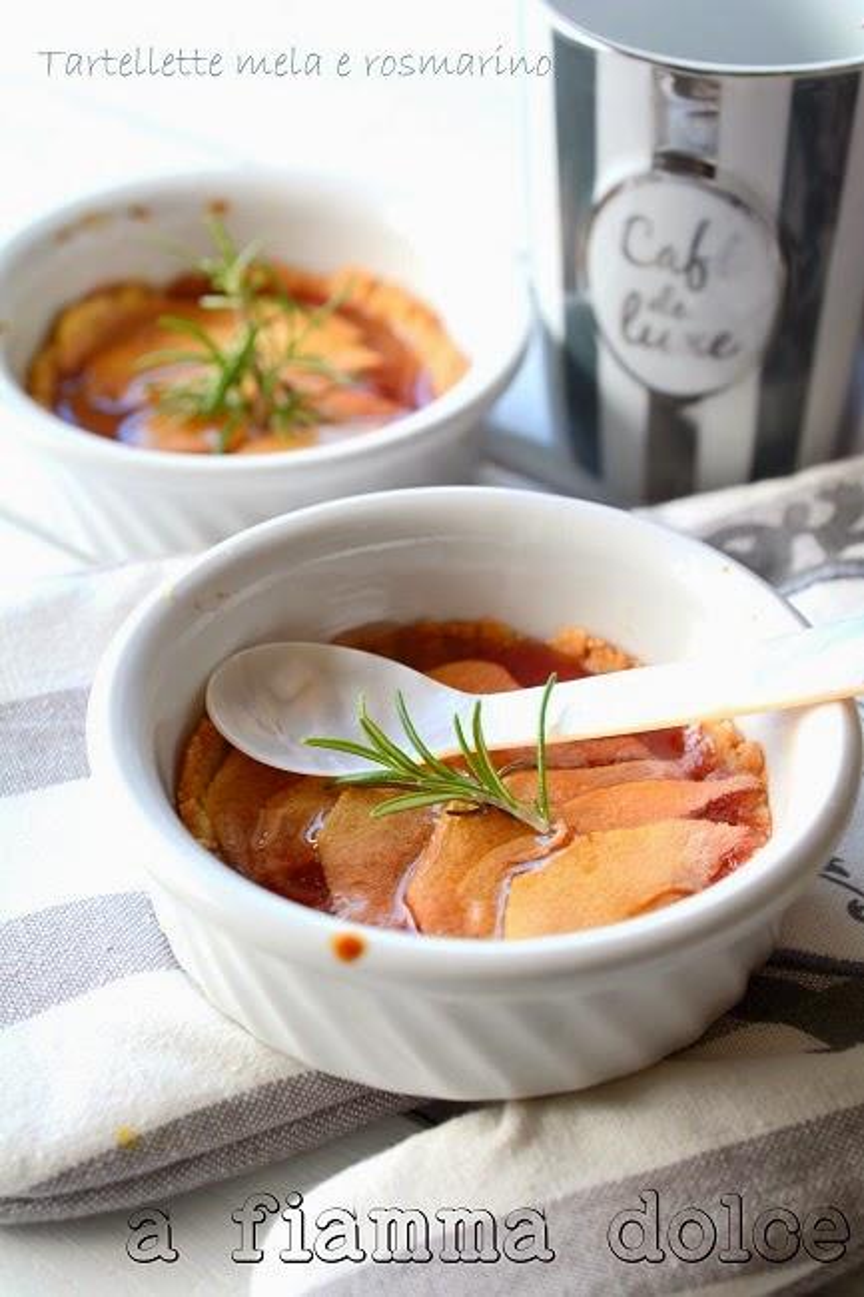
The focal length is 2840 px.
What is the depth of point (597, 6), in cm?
48.9
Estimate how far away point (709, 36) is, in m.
0.50
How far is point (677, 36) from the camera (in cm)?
49.8
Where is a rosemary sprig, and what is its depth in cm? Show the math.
Pixel: (441, 775)
Edges: (306, 741), (547, 781)
Size in pixels = √((547 - 306)² + (781 - 741)²) = 244 px
Real size ≈ 3.4 cm
Depth = focal length · real size / size in pixels = 2840 · 3.4 / 244 = 39.6 cm
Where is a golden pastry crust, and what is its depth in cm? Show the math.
Pixel: (493, 851)
Edges: (182, 819), (765, 803)
Size in pixels = √((765 - 182)² + (819 - 803)²) = 583 px
Real size ≈ 8.1 cm
Depth = focal length · real size / size in pixels = 2840 · 8.1 / 583 = 39.5 cm
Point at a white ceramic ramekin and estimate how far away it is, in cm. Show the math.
Pixel: (443, 978)
Edges: (102, 667), (779, 912)
Size in pixels = √((779 - 102)² + (912 - 667)²) = 720 px
Real size ≈ 9.7 cm
Depth = focal length · real size / size in pixels = 2840 · 9.7 / 720 = 38.3 cm
